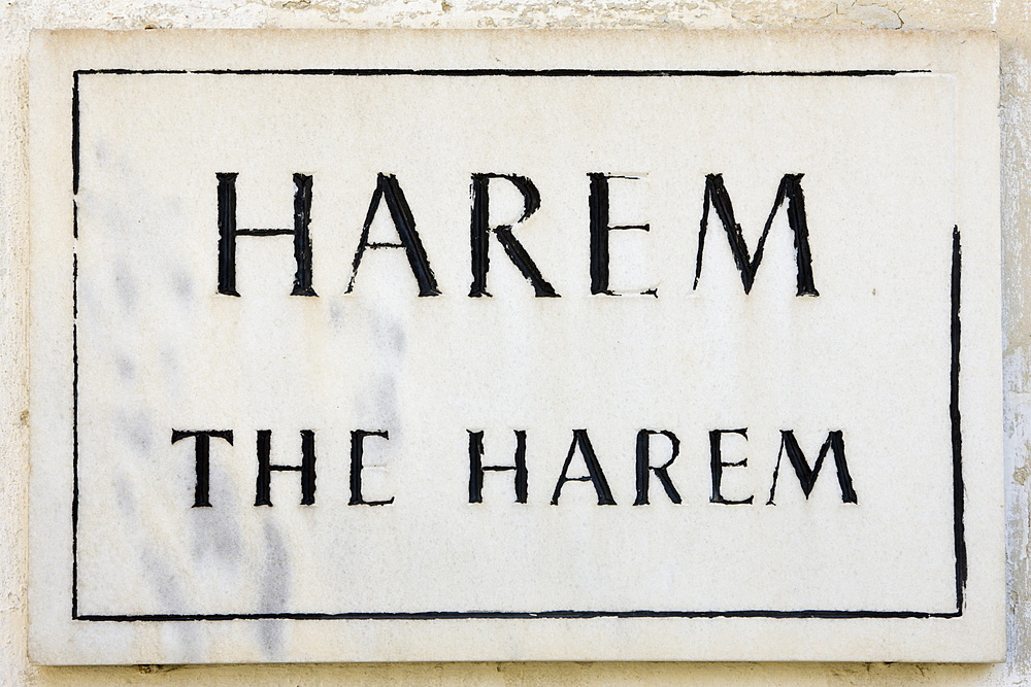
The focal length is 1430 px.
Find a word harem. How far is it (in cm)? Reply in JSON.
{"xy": [504, 234], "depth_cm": 73.8}
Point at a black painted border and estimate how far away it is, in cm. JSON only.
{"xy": [498, 613], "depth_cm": 73.1}
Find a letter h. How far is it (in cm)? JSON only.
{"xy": [234, 232], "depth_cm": 73.4}
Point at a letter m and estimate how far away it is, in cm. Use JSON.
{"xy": [738, 238], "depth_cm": 73.9}
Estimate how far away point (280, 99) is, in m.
0.737
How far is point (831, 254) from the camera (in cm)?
73.8
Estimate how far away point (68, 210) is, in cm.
73.1
